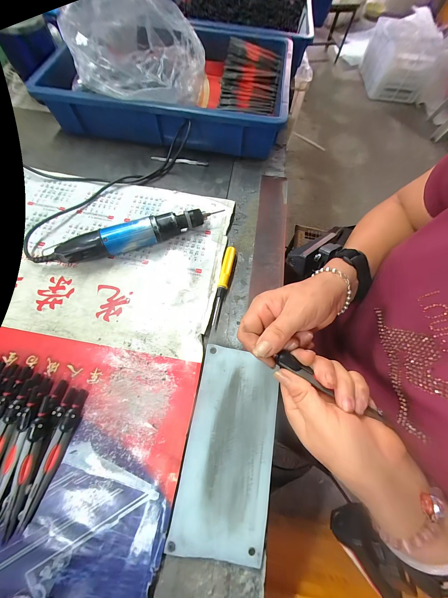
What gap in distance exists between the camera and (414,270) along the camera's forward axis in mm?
214

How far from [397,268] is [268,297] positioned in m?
0.135

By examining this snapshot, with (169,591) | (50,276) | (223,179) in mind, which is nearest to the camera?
(169,591)

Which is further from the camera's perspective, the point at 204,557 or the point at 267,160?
the point at 267,160

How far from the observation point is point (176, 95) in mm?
371

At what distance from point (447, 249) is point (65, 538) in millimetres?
442

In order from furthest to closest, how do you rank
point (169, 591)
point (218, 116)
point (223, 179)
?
point (223, 179) → point (218, 116) → point (169, 591)

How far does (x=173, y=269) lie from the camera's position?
0.340 m

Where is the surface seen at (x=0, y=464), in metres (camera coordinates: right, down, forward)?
(-0.224, 0.166, 0.228)

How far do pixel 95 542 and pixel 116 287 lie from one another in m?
0.276

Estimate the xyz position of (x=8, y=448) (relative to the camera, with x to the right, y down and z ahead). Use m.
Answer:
(-0.222, 0.153, 0.233)

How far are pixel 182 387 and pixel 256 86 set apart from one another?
22.73 inches

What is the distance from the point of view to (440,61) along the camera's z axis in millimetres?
1635

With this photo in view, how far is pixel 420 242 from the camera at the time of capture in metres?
0.216

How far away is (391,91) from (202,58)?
2121 mm

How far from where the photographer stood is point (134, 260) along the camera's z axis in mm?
345

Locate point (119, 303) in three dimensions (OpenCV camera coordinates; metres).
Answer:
(-0.146, 0.007, 0.317)

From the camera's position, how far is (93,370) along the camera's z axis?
0.281 m

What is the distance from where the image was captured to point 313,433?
0.607ft

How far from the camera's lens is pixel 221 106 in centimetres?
44.6

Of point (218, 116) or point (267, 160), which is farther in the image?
point (267, 160)

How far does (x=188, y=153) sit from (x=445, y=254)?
0.420m

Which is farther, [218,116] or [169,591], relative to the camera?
[218,116]
